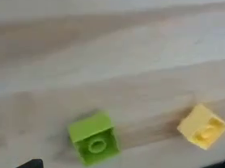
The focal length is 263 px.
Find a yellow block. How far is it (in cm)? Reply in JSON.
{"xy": [202, 127], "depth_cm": 23.4}
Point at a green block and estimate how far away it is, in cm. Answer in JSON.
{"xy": [94, 139], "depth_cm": 19.6}
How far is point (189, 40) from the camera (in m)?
0.200
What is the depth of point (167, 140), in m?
0.264
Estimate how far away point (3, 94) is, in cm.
17.4
